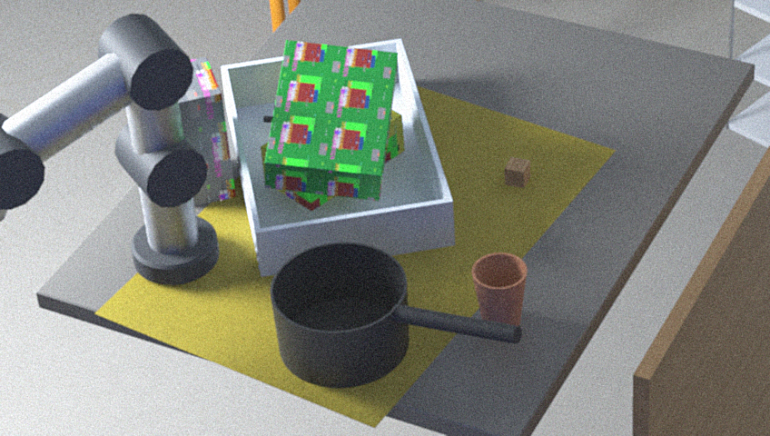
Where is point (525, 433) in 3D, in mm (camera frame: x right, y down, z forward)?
(169, 260, 2693)

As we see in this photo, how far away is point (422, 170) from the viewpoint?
3080mm

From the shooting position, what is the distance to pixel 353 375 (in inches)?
108.17

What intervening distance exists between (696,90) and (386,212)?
555 millimetres

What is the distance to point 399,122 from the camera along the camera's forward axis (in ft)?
10.097

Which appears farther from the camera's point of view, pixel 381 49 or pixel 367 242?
pixel 381 49

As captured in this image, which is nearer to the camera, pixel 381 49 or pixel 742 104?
pixel 381 49

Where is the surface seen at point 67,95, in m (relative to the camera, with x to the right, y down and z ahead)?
(-0.386, -0.149, 2.721)

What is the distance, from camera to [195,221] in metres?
2.928

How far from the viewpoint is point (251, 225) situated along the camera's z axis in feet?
9.725

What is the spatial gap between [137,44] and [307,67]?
0.348m

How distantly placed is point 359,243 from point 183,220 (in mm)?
241

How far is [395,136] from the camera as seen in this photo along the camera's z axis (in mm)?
3086

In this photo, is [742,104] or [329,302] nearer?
[329,302]

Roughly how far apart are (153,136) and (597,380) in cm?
134.1

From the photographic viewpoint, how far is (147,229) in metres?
2.919

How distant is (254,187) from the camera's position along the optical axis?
3.074m
